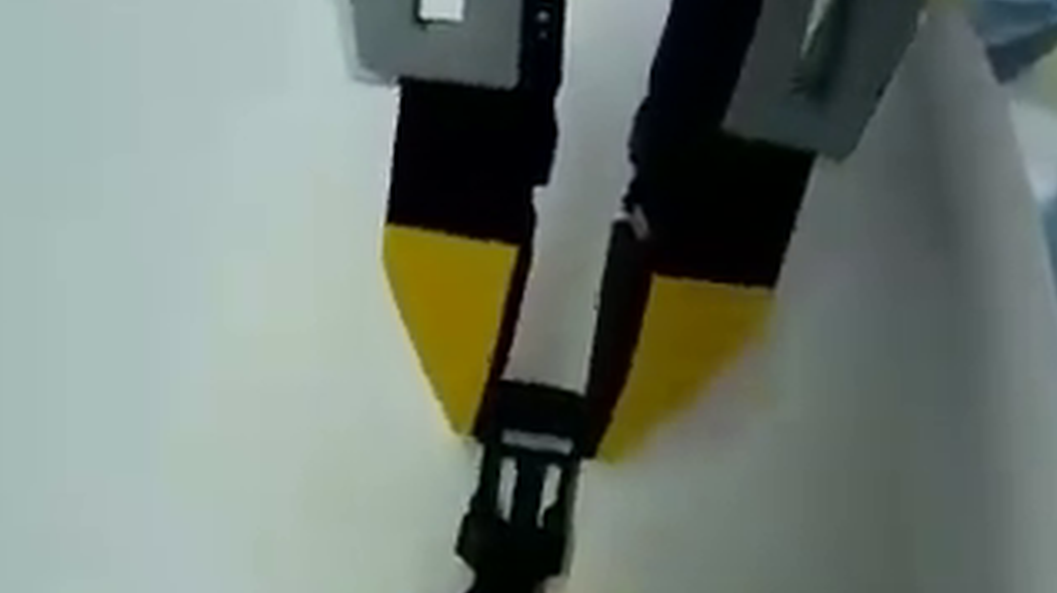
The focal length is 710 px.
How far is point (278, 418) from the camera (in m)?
0.146
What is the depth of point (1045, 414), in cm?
14.4
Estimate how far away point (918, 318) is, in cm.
15.7
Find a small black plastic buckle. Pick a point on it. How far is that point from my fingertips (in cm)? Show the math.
Where the fingertips would meet: pixel (454, 567), depth ≈ 12.4 cm
Small black plastic buckle: pixel (515, 531), depth ≈ 13.0 cm
Forward = object depth - fingertip depth = 13.0 - 12.4 = 0.6 cm
Right of the fingertips ≈ 1.2 cm
Down from the fingertips ≈ -0.5 cm
Distance = sqrt(forward^2 + right^2 + down^2) = sqrt(0.6^2 + 1.2^2 + (-0.5)^2) = 1.4 cm
